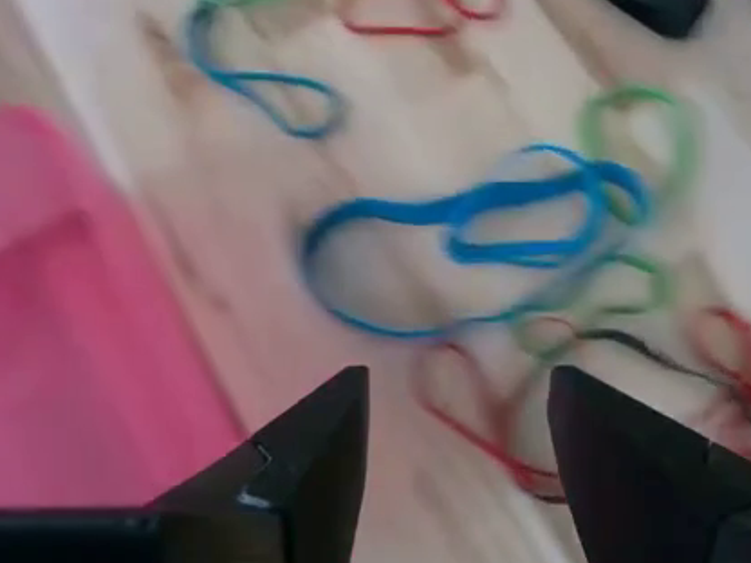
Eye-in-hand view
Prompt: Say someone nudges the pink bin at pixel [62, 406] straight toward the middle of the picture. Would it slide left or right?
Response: Right.

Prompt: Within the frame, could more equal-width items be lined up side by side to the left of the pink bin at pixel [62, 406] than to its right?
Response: No.

